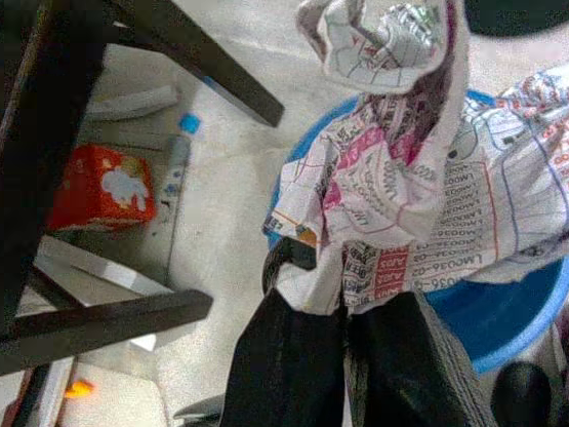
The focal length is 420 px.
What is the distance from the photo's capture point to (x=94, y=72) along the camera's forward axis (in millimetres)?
363

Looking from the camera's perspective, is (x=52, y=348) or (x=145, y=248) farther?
(x=145, y=248)

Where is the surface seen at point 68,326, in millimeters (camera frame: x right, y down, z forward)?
(-230, 121, 452)

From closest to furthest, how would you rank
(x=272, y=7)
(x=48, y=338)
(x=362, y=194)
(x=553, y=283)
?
(x=362, y=194) < (x=553, y=283) < (x=48, y=338) < (x=272, y=7)

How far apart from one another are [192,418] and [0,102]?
27.9cm

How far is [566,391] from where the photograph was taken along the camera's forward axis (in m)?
0.498

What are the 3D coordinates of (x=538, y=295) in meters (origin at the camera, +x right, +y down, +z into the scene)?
(0.226, 0.073, 0.362)

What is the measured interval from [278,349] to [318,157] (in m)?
0.032

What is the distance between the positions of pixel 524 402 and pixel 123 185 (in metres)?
0.669

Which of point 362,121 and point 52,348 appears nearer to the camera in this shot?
point 362,121

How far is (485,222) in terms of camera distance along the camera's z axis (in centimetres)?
6.9

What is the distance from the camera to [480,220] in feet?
0.228

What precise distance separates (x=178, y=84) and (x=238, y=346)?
75.8 centimetres

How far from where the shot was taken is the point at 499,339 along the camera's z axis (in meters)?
0.370

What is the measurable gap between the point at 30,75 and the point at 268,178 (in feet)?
1.356

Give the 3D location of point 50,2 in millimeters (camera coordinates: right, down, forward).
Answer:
(-161, -146, 297)

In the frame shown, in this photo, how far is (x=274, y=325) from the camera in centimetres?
6.3

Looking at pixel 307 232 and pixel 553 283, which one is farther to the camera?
pixel 553 283

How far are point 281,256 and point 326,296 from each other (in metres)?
0.011

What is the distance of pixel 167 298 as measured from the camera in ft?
2.110

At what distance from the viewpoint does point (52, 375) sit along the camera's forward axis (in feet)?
2.518

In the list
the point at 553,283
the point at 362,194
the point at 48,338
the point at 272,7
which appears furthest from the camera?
the point at 272,7

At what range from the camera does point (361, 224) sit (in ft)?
0.206
